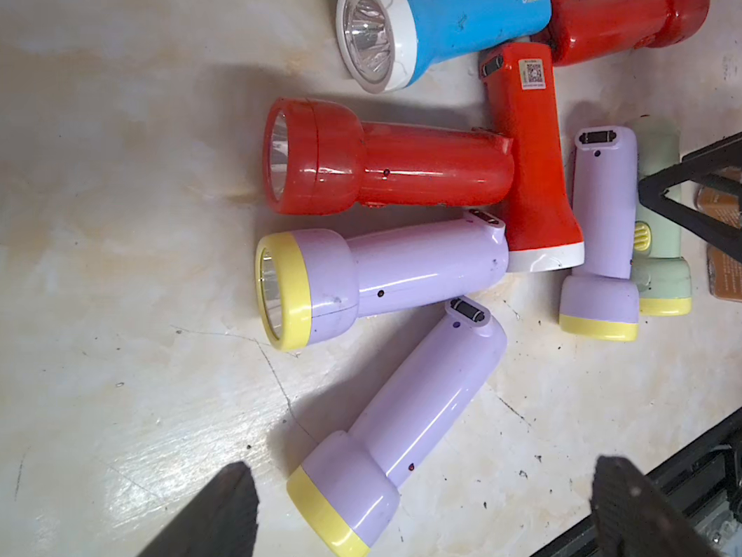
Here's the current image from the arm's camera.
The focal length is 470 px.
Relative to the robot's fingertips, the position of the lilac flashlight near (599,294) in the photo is higher.
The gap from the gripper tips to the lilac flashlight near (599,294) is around 20.5 centimeters.
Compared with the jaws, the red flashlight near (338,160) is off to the left.
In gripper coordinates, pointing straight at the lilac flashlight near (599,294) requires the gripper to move down.
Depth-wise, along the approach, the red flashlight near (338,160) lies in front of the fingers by 11.5 centimeters.
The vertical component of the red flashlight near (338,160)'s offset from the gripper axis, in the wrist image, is 2.6 centimeters up.
